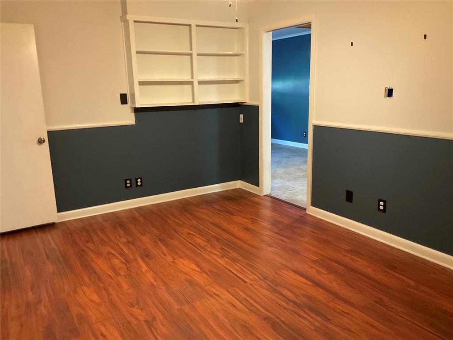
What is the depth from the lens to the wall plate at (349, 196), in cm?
370.8
